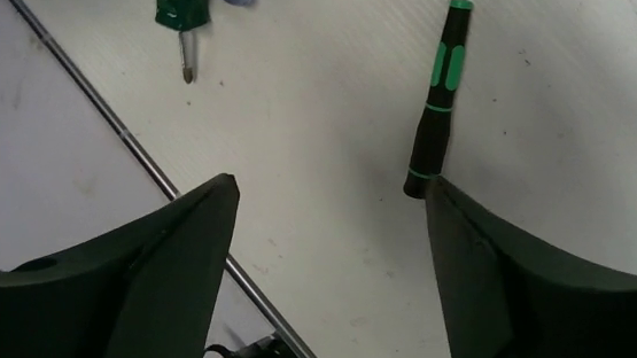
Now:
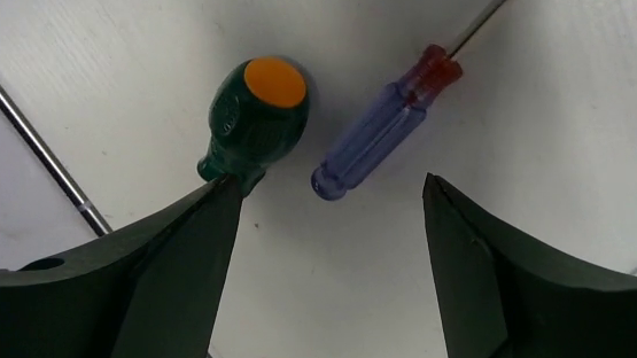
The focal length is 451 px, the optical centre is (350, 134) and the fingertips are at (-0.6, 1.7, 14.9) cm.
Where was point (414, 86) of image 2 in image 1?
out of view
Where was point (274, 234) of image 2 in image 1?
[237, 82]
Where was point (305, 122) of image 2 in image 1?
out of view
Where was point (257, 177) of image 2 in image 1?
[193, 12]
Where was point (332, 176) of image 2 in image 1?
out of view
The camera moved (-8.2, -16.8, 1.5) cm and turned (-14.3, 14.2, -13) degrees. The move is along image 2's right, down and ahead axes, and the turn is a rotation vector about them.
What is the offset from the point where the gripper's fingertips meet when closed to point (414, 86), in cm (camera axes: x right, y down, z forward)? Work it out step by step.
Same point in image 1: out of view, so can't triangulate
Depth ≈ 15.2 cm
Right of the camera = (x − centre x) × depth ÷ focal length = (414 − 350) × 15.2 ÷ 451 = 2.2 cm
Down from the camera = (y − centre y) × depth ÷ focal length = (86 − 134) × 15.2 ÷ 451 = -1.6 cm
Offset = (right, down, depth) − fingertips = (2.2, -1.6, 15.2) − (-0.6, 1.7, 14.9) = (2.8, -3.3, 0.3) cm
Between the fingers? no
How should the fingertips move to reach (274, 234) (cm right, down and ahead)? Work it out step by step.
Same point in image 1: (237, 82)
Lens distortion: small
With the camera's turn undone = (237, 82) rotated by (14.3, -14.2, 13) degrees = (126, -93)
Shift in y = -93 − 234 = -327 px
Pixels from centre = -93 − 134 = -227 px
Depth = (focal length × move down − pixels from centre × move ahead) ÷ shift = (451 × (-16.8) − (-227) × 1.5) ÷ (-327) = (-7576.8 − (-340.5)) ÷ (-327) = -7236.3 ÷ (-327) = 22.1 cm
Right of the camera = (x − centre x) × depth ÷ focal length = (274 − 350) × 22.1 ÷ 451 = -3.7 cm
Down from the camera = (y − centre y) × depth ÷ focal length = (234 − 134) × 22.1 ÷ 451 = 4.9 cm
Offset = (right, down, depth) − fingertips = (-3.7, 4.9, 22.1) − (-0.6, 1.7, 14.9) = (-3.1, 3.2, 7.2) cm
Between the fingers? no
